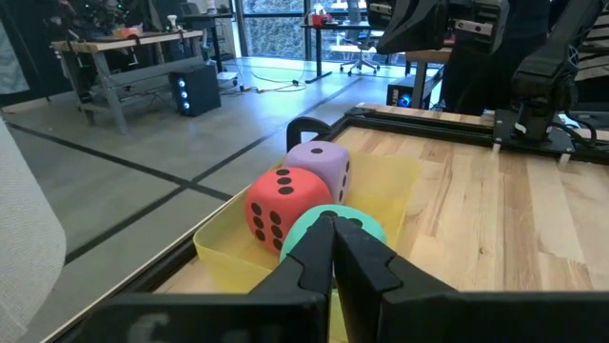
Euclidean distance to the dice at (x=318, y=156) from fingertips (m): 0.306
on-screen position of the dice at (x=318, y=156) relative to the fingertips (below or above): above
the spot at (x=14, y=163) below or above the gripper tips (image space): above
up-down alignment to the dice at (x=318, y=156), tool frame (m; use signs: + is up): -0.063
